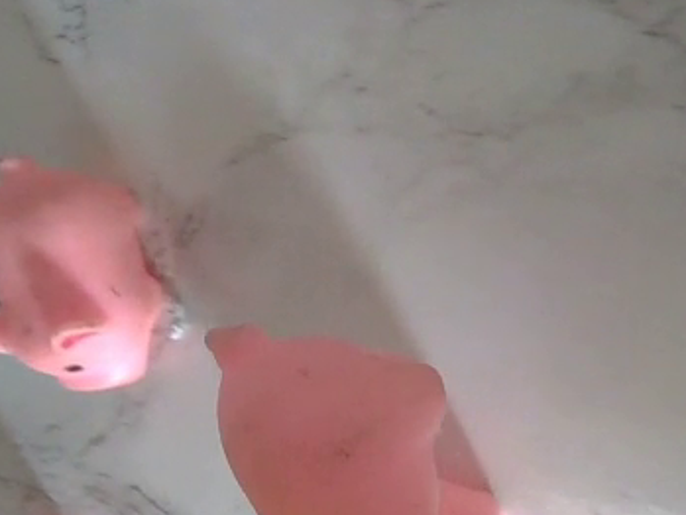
> What's the camera depth reading for the veined marble table at 681,136? Report lengths in m. Roughly is fine. Answer in JSON.
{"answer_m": 0.11}
> Give the depth of the smooth pink pig at 337,472 relative to the camera. Report lengths in m. Roughly is fine. Answer in JSON.
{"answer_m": 0.08}
> Say how far the veined marble table at 681,136 is from the smooth pink pig at 337,472. Report lengths in m. Roughly is fine. Answer in JSON.
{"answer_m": 0.07}
> the depth at the spot at pixel 156,228? Report lengths in m. Roughly is fine. Answer in JSON.
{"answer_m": 0.16}
> How far is it from the spot at pixel 199,56 over to the spot at pixel 140,170? Report lengths in m. Roughly is fine. Answer in JSON.
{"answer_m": 0.03}
> Which of the two, the spot at pixel 199,56 or the spot at pixel 492,460, is further from the camera? Answer in JSON.
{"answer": "spot at pixel 199,56"}
> How far is it from the spot at pixel 492,460 over to the spot at pixel 411,116? Report lengths in m. Roughly is fine. Answer in JSON.
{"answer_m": 0.06}
